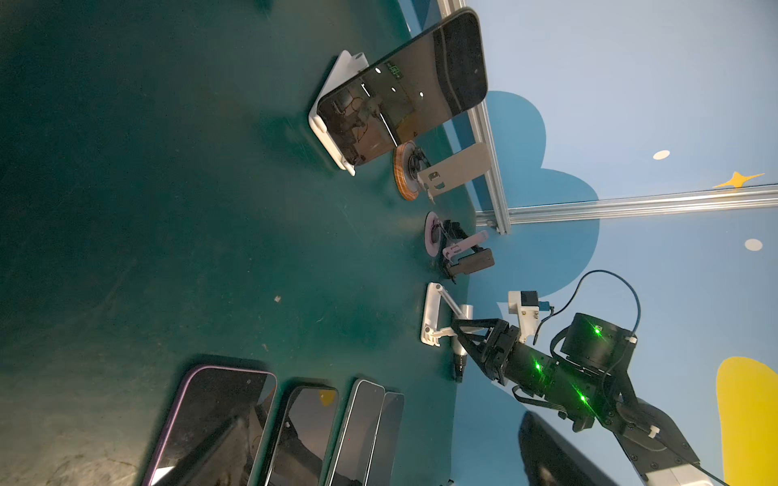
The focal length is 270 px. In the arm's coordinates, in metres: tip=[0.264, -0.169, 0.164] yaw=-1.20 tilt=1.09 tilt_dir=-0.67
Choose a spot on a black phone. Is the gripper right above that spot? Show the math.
Black phone: at (304, 426)
Where the gripper would land: (171, 357)
Error right in the image ≈ 0.103 m
Error up in the image ≈ -0.086 m
Image right, in the arm's axes = (cos(yaw), sin(yaw)) = (cos(-1.20), sin(-1.20)) = (0.362, -0.932)
Image up, in the arm's axes = (-sin(yaw), cos(yaw)) = (0.932, 0.362)
Move = error right × image right + error up × image up = 0.103 × (0.362, -0.932) + (-0.086) × (0.932, 0.362) = (-0.043, -0.127) m
New position = tip + move = (0.264, -0.169) + (-0.043, -0.127) = (0.221, -0.296) m
Distance to move = √((-0.043)² + (-0.127)²) = 0.134 m
Lined up (within 0.02 m)? 0.134 ≥ 0.02, so no
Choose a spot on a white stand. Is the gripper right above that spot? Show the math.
White stand: at (349, 65)
Where the gripper would land: (171, 357)
Error right in the image ≈ 0.159 m
Error up in the image ≈ 0.261 m
Image right, in the arm's axes = (cos(yaw), sin(yaw)) = (cos(-1.20), sin(-1.20)) = (0.362, -0.932)
Image up, in the arm's axes = (-sin(yaw), cos(yaw)) = (0.932, 0.362)
Move = error right × image right + error up × image up = 0.159 × (0.362, -0.932) + 0.261 × (0.932, 0.362) = (0.301, -0.054) m
New position = tip + move = (0.264, -0.169) + (0.301, -0.054) = (0.565, -0.223) m
Distance to move = √(0.301² + (-0.054)²) = 0.306 m
Lined up (within 0.02 m)? 0.306 ≥ 0.02, so no
